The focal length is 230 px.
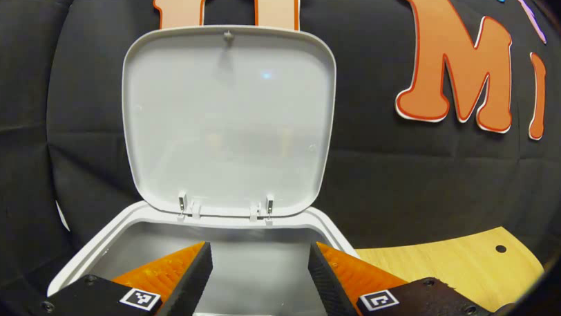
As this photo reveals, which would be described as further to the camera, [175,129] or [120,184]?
[120,184]

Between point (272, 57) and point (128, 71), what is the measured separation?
13.9 cm

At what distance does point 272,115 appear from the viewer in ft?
0.672

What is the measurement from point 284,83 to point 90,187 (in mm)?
605

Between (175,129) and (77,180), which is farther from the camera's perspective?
(77,180)

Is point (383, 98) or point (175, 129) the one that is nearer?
point (175, 129)

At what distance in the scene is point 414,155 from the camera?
38.1 centimetres

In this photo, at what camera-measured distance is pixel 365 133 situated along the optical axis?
1.210 ft

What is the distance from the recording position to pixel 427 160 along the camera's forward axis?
384 millimetres

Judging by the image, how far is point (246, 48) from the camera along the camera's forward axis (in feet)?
0.572

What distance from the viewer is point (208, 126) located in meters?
0.199

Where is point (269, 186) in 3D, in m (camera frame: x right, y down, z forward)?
(-0.011, 0.035, 0.236)

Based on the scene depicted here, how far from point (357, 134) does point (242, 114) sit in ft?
0.796

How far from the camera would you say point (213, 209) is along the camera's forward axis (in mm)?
236

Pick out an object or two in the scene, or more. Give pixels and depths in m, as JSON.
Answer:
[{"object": "white garbage bin", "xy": [94, 254], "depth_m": 0.117}]

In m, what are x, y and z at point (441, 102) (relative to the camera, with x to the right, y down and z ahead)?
(0.307, -0.109, 0.324)

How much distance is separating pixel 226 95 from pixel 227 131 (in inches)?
1.53

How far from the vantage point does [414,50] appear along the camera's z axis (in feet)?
0.961
